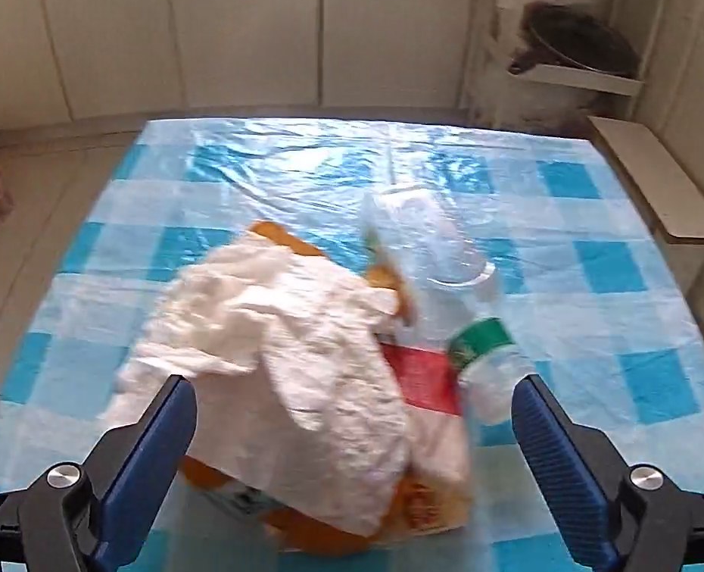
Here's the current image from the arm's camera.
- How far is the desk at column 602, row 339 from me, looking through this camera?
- 0.288 metres
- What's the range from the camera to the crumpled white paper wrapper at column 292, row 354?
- 0.162 metres
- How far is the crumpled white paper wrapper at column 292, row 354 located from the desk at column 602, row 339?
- 0.231 metres
